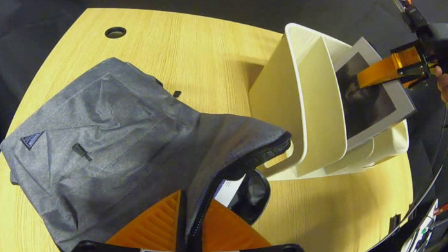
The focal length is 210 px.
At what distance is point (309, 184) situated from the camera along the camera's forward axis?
390 mm

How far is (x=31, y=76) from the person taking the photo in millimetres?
336

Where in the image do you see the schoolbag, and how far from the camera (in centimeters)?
[111,148], 26.8 centimeters

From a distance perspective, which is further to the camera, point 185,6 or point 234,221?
point 185,6

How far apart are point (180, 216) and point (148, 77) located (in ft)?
1.018

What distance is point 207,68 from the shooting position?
444mm

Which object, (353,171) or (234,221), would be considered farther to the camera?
(353,171)

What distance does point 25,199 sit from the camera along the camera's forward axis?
19.8 centimetres

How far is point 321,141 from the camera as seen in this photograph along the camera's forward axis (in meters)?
0.313

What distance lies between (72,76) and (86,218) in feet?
1.054

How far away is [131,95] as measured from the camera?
0.315 m

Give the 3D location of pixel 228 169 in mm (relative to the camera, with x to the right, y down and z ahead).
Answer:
(3, 28, 114)

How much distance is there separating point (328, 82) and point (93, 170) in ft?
1.298

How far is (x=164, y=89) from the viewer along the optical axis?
13.67 inches

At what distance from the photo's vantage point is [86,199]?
218mm

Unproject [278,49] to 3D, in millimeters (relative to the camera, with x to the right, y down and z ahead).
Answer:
(99, -147, 325)

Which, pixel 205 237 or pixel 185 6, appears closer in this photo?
pixel 205 237

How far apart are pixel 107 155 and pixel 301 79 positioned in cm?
37.7
